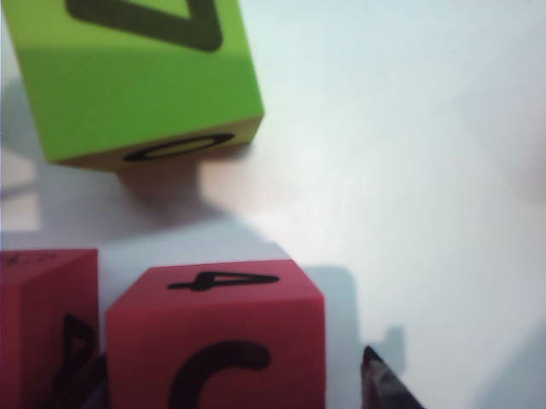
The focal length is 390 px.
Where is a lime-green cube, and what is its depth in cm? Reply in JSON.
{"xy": [135, 81], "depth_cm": 8.5}
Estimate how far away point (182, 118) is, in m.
0.09
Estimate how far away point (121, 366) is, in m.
0.09
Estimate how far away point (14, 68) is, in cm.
12.9
